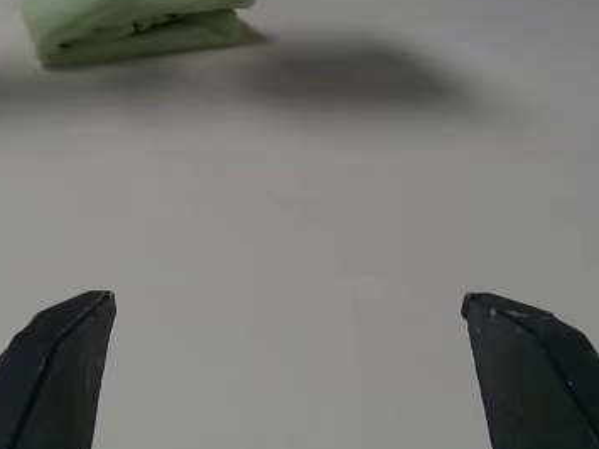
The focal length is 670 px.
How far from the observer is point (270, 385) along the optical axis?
24.1 cm

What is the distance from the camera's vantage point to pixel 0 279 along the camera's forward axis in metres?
0.266

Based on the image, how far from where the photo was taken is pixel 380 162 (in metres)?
0.389

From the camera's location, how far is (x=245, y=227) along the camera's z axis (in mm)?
318

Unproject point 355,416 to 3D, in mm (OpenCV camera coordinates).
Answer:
(19, 69, 237)

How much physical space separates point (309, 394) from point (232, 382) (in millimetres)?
29

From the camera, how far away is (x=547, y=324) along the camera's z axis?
106mm

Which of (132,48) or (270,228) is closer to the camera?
(270,228)

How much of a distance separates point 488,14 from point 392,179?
0.328m

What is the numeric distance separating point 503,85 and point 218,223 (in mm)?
281

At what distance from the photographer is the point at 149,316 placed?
25.8 centimetres

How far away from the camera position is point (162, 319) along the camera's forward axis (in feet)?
0.844

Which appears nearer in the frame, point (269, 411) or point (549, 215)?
point (269, 411)

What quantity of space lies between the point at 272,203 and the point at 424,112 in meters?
0.159

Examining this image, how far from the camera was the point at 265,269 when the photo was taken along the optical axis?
294 mm

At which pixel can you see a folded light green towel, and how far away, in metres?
[137, 4], 0.493 metres

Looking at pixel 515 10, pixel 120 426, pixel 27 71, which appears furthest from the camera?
pixel 515 10

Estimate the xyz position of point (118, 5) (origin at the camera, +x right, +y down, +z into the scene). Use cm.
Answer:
(-13.5, -16.3, 48.7)
